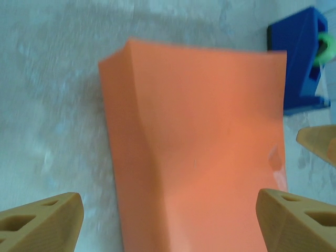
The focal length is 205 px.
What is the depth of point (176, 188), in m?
0.12
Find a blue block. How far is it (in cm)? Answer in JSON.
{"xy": [302, 58], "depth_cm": 29.6}
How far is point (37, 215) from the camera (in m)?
0.07
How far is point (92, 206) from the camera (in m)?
0.16
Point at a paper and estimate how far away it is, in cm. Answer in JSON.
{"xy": [199, 147], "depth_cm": 13.2}
